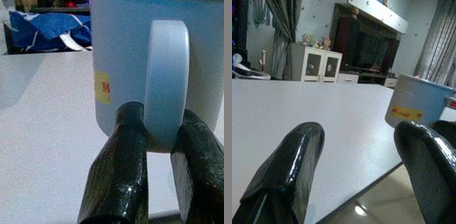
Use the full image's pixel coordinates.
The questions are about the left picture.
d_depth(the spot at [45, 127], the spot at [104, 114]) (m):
0.21
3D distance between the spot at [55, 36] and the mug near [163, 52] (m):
0.83
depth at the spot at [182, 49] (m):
0.08
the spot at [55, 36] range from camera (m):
0.84
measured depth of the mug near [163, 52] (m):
0.08
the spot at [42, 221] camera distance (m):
0.21
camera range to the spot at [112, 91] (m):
0.12
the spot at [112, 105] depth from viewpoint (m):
0.13
